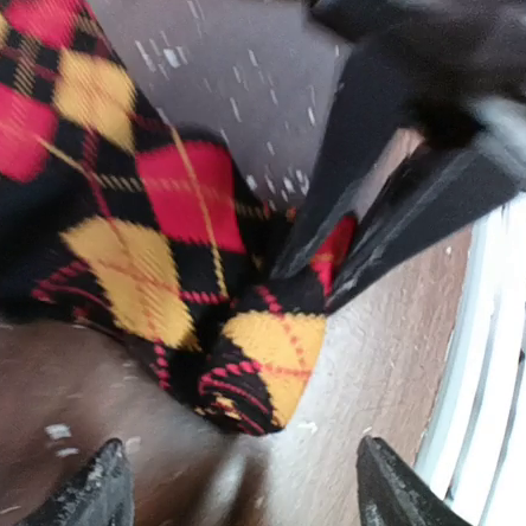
Input: If your eyes travel up the frame, which of the white rail @ (x=514, y=351) or the argyle socks @ (x=135, y=232) is the final one they meet?
Output: the argyle socks
Input: Suppose the argyle socks @ (x=135, y=232) and the white rail @ (x=514, y=351) trade spots. Would the argyle socks @ (x=135, y=232) then be the one farther left in the image?
Output: no
Input: If the white rail @ (x=514, y=351) and the argyle socks @ (x=135, y=232) were swept rightward together in the camera's view, which of the argyle socks @ (x=135, y=232) or the white rail @ (x=514, y=351) would be at the back, liable to be bumped from behind?
Output: the argyle socks
Input: Using screen coordinates where y increases downward, is the dy needed to move a cursor from the white rail @ (x=514, y=351) to the argyle socks @ (x=135, y=232) positive or negative?
Output: negative
